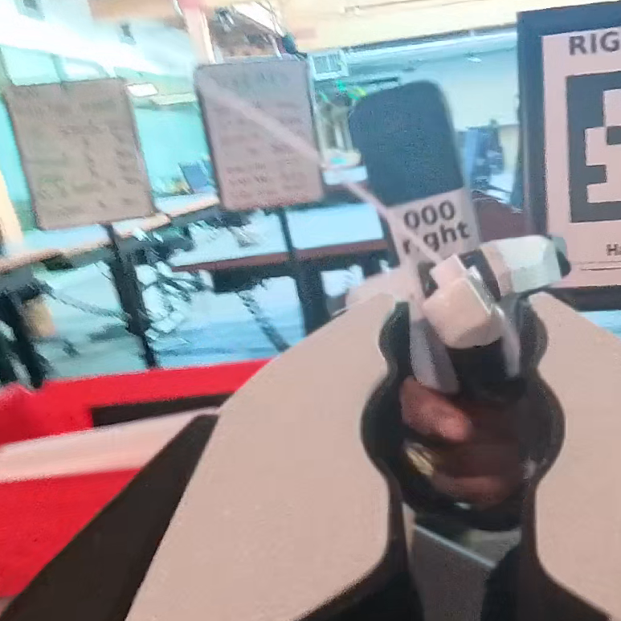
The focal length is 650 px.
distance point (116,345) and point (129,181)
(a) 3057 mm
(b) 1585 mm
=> (a) 3057 mm
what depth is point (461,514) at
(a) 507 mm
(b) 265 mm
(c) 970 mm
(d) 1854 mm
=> (b) 265 mm
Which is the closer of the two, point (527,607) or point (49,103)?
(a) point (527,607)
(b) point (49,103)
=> (a) point (527,607)
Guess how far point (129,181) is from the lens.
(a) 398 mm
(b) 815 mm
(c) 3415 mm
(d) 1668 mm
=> (d) 1668 mm
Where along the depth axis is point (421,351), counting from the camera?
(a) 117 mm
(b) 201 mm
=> (b) 201 mm
